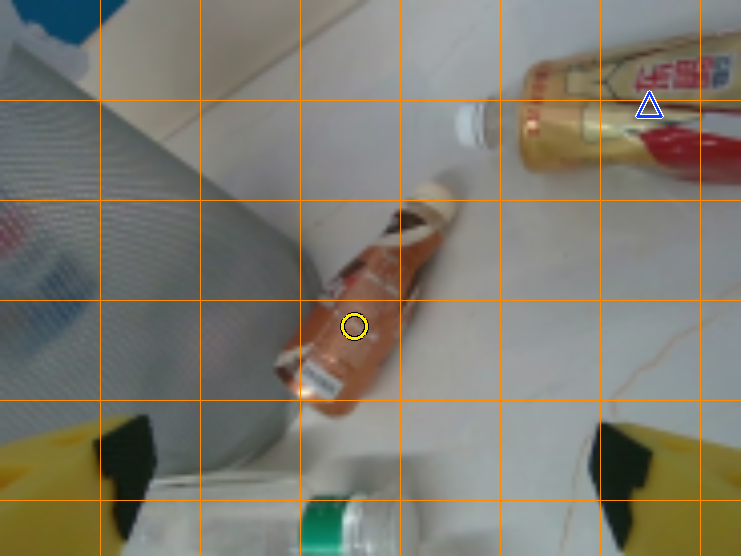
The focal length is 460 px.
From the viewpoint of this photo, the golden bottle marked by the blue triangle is 21.3 centimetres away.
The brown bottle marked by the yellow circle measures 5.4 centimetres across.
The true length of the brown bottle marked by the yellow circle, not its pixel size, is 16.3 centimetres.
